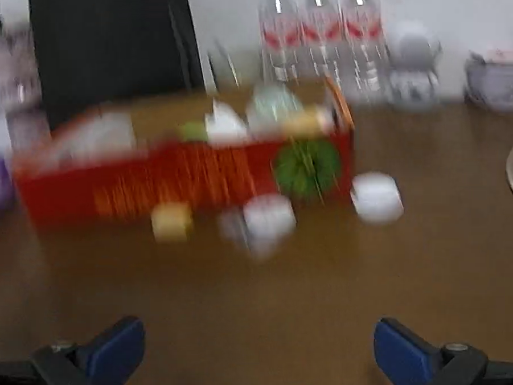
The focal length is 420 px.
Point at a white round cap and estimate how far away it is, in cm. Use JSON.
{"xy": [374, 194], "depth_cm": 34.2}
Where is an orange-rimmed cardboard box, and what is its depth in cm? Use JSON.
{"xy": [61, 191], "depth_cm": 37.7}
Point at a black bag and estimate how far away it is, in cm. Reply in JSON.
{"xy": [111, 19], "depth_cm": 55.6}
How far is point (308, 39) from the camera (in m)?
0.594
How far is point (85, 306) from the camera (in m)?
0.288
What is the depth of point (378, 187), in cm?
35.0
